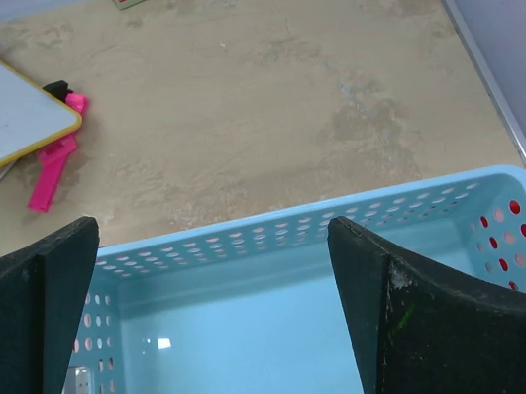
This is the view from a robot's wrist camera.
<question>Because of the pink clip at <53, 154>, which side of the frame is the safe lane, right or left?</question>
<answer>right</answer>
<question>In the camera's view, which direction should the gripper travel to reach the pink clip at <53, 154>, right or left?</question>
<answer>left</answer>
